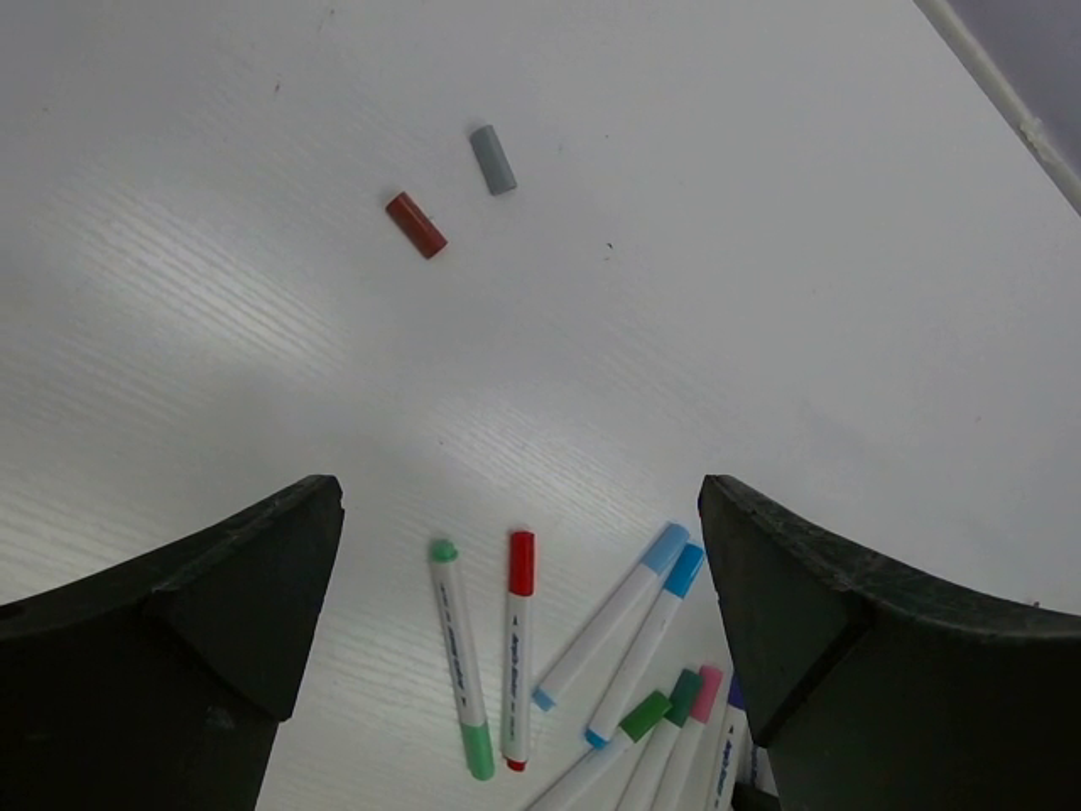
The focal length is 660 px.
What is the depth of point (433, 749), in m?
0.320
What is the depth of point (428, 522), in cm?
31.3
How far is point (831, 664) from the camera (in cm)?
8.4
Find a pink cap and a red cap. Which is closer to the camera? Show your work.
Pink cap: pixel (711, 676), depth ≈ 38.3 cm
Red cap: pixel (519, 583), depth ≈ 32.9 cm
Depths: 32.9 < 38.3
Answer: red cap
